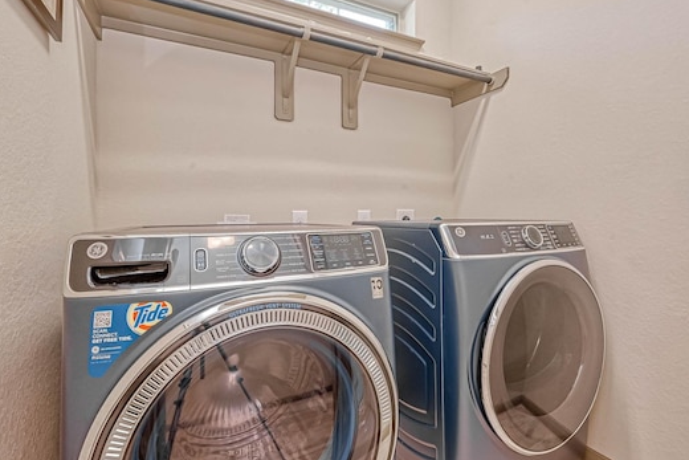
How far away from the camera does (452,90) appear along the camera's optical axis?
1.94 m

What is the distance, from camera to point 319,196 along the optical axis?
1.67 m

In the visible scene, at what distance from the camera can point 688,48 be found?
3.29ft

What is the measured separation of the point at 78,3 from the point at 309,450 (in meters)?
1.45

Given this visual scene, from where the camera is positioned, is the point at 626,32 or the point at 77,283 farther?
the point at 626,32

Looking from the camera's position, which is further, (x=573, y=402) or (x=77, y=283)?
(x=573, y=402)

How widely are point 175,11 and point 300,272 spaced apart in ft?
3.76

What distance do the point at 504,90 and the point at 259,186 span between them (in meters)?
1.25

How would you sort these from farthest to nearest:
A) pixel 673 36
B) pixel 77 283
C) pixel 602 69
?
pixel 602 69 → pixel 673 36 → pixel 77 283

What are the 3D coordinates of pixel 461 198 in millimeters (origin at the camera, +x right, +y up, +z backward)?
(670, 184, -1921)

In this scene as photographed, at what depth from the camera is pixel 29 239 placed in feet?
2.33

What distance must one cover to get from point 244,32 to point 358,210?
93cm

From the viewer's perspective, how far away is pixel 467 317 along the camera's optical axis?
0.96m

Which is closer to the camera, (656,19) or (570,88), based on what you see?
(656,19)

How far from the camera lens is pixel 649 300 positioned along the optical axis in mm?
1129

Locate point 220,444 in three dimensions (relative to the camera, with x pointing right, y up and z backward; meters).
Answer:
(-0.28, -0.48, -0.80)

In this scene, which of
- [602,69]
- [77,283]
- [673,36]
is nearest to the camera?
[77,283]

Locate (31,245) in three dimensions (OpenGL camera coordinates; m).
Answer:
(-0.64, -0.03, -0.71)

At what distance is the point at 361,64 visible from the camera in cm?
162

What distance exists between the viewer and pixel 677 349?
3.52 feet

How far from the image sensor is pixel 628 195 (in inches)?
45.9

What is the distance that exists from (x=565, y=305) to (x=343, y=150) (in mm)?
1147

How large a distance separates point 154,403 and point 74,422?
4.6 inches
